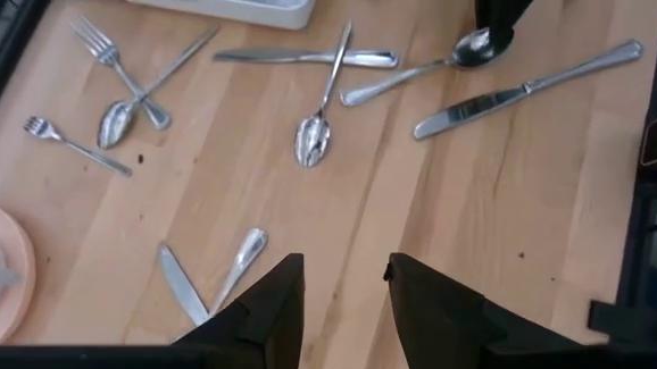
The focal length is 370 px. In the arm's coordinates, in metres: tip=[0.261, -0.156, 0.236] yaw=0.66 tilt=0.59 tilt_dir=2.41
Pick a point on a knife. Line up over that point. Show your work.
Knife: pixel (477, 107)
Where the gripper would land: (352, 288)
Offset right in the image: about 0.130 m
Offset up in the image: about 0.177 m
Image right, in the arm's axes = (cos(yaw), sin(yaw)) = (cos(0.66), sin(0.66)) = (0.790, 0.613)
Image up, in the arm's axes = (-sin(yaw), cos(yaw)) = (-0.613, 0.790)
Move = offset right * image right + offset up * image up = 0.130 * (0.790, 0.613) + 0.177 * (-0.613, 0.790) = (-0.006, 0.220) m
Goal = tip + move = (0.261, -0.156) + (-0.006, 0.220) = (0.255, 0.064) m
Distance to move = sqrt((-0.006)^2 + 0.220^2) = 0.220 m
Lined up to begin with (within 0.02 m)? 0.220 >= 0.02, so no
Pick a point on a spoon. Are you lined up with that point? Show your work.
Spoon: pixel (313, 131)
Where the gripper would land: (352, 288)
Offset right in the image: about -0.037 m
Offset up in the image: about 0.161 m
Image right, in the arm's axes = (cos(yaw), sin(yaw)) = (cos(0.66), sin(0.66)) = (0.790, 0.613)
Image up, in the arm's axes = (-sin(yaw), cos(yaw)) = (-0.613, 0.790)
Move = offset right * image right + offset up * image up = -0.037 * (0.790, 0.613) + 0.161 * (-0.613, 0.790) = (-0.128, 0.105) m
Goal = tip + move = (0.261, -0.156) + (-0.128, 0.105) = (0.133, -0.051) m
Distance to move = sqrt((-0.128)^2 + 0.105^2) = 0.166 m
Lined up (within 0.02 m)? 0.166 >= 0.02, so no
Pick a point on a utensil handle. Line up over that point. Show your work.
Utensil handle: pixel (626, 52)
Where the gripper would land: (352, 288)
Offset right in the image: about 0.273 m
Offset up in the image: about 0.225 m
Image right, in the arm's axes = (cos(yaw), sin(yaw)) = (cos(0.66), sin(0.66)) = (0.790, 0.613)
Image up, in the arm's axes = (-sin(yaw), cos(yaw)) = (-0.613, 0.790)
Move = offset right * image right + offset up * image up = 0.273 * (0.790, 0.613) + 0.225 * (-0.613, 0.790) = (0.078, 0.345) m
Goal = tip + move = (0.261, -0.156) + (0.078, 0.345) = (0.339, 0.189) m
Distance to move = sqrt(0.078^2 + 0.345^2) = 0.354 m
Lined up to begin with (within 0.02 m)? 0.354 >= 0.02, so no
